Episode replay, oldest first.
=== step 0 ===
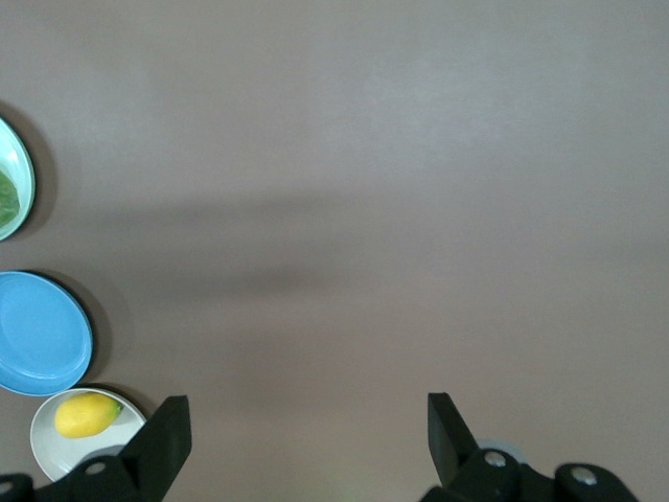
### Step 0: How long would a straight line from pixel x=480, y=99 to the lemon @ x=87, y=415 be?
695 millimeters

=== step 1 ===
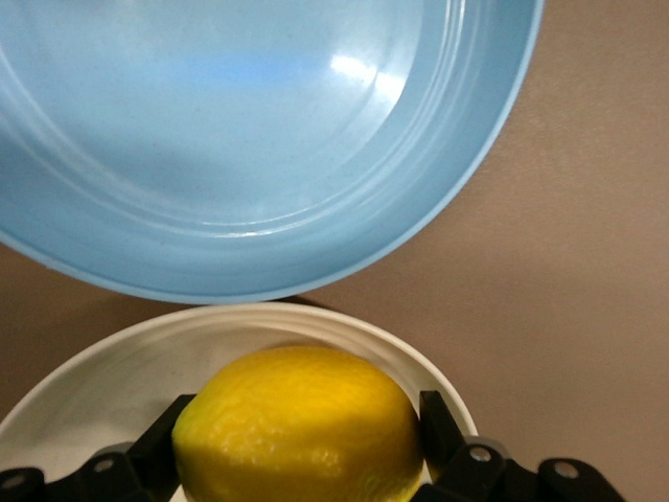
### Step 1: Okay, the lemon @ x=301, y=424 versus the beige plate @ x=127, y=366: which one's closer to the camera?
the lemon

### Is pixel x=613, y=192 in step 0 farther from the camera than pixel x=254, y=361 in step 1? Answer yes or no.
yes

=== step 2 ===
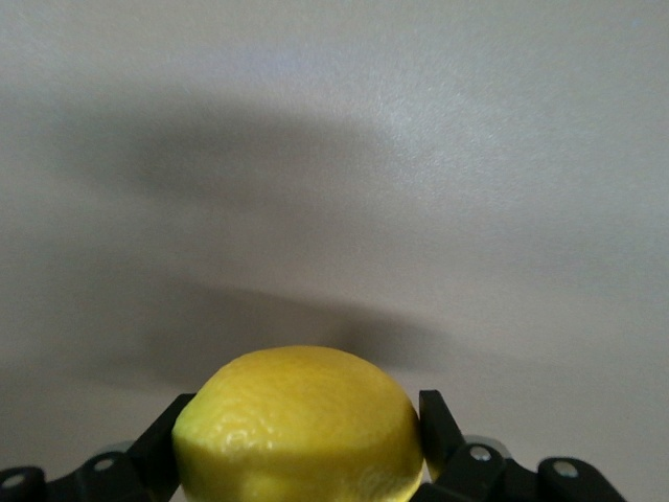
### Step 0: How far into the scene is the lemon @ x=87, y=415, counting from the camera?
588 millimeters

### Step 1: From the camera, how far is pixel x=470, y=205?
157 millimeters

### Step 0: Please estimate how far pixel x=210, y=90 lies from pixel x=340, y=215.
229 millimeters

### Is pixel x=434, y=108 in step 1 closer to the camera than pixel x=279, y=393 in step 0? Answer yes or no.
yes

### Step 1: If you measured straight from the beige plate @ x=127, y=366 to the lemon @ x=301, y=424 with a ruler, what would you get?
71 millimeters

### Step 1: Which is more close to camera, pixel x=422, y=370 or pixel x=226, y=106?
pixel x=226, y=106

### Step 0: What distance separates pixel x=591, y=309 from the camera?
545 millimeters

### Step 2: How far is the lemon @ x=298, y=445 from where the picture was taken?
111 millimeters

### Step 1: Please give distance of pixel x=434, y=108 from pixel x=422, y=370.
96 millimeters

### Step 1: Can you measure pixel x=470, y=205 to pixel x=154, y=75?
121 millimeters

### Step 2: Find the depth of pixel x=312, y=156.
166 millimeters

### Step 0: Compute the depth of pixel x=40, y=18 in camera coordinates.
502 millimeters

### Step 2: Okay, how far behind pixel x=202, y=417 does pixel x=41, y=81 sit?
37 millimeters

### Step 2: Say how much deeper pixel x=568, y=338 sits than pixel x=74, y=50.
37 millimeters

